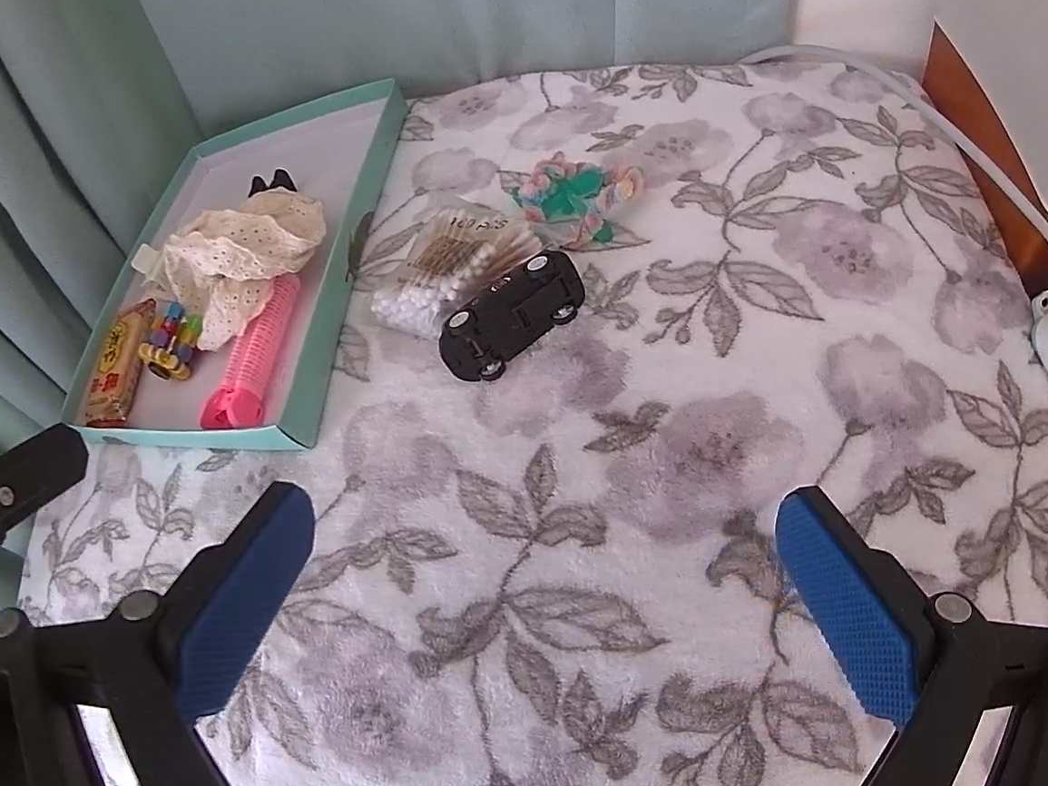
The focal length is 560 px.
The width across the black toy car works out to 0.03 m.
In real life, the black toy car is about 0.08 m long.
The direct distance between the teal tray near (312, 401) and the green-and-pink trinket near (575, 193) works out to 0.18 m.
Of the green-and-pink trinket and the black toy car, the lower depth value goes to the black toy car.
